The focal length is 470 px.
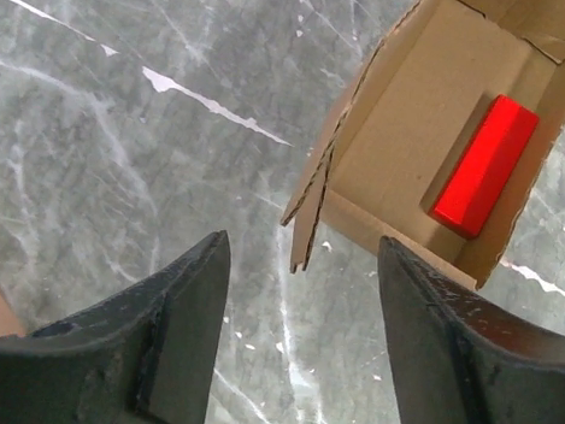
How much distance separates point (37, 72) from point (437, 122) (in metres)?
0.244

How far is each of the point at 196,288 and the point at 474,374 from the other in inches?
2.59

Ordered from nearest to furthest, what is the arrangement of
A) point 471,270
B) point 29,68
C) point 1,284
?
point 471,270 < point 1,284 < point 29,68

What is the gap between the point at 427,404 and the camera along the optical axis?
95mm

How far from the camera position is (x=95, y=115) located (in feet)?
0.920

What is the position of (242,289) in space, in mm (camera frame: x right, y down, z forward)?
(-22, 43, 265)

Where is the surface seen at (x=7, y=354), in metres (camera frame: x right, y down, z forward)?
(-0.026, 0.014, 0.047)

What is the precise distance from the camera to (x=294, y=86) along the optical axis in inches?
11.34

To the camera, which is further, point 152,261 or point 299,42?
point 299,42

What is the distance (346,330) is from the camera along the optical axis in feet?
0.862

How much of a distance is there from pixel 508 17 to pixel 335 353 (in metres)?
0.235

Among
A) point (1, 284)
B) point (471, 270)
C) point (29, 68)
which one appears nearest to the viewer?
point (471, 270)

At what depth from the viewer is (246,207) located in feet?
0.897

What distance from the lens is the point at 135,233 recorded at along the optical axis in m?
0.269

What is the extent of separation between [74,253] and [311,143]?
0.147 metres

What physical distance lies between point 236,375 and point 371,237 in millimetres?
103

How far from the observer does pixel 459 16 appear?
0.298 meters

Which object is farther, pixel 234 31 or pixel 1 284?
pixel 234 31

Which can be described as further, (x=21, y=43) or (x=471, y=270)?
(x=21, y=43)

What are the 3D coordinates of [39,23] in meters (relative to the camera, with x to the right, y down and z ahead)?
(-0.149, -0.116, 0.290)

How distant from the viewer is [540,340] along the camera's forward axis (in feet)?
0.230

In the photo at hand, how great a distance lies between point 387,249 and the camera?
0.139m

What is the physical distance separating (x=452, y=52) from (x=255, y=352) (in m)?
0.220
